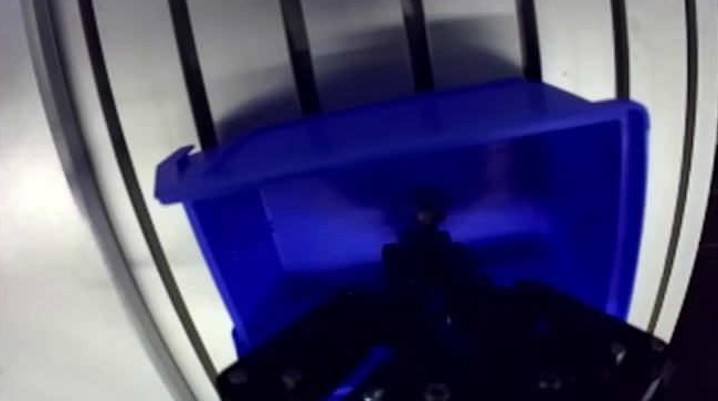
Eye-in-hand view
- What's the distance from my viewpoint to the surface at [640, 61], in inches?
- 6.5 inches
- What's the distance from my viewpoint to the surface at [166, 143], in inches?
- 7.4 inches
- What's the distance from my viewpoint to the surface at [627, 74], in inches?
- 6.7 inches
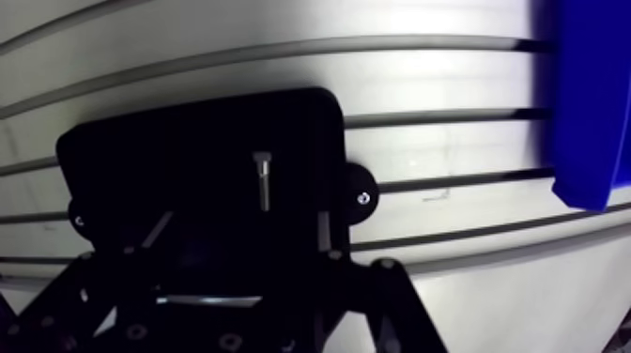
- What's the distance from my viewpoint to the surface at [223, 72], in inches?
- 8.2 inches
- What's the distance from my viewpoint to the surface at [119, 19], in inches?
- 7.3 inches
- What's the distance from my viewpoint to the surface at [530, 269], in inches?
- 11.0 inches
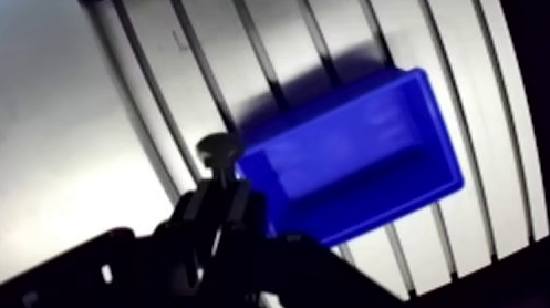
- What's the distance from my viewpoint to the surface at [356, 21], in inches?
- 13.7 inches
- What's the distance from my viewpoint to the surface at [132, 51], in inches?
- 14.2 inches
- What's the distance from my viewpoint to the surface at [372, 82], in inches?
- 12.4 inches
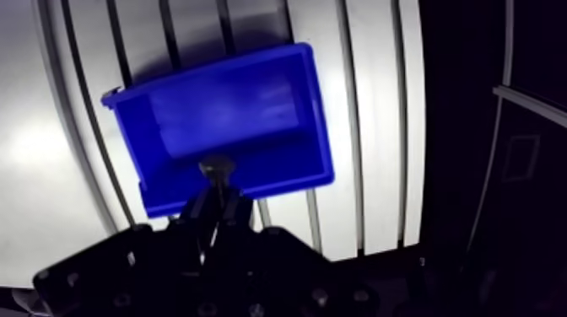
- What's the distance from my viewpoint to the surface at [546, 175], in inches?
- 45.5 inches
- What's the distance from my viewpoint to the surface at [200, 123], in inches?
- 11.3 inches
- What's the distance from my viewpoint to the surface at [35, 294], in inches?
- 14.8 inches
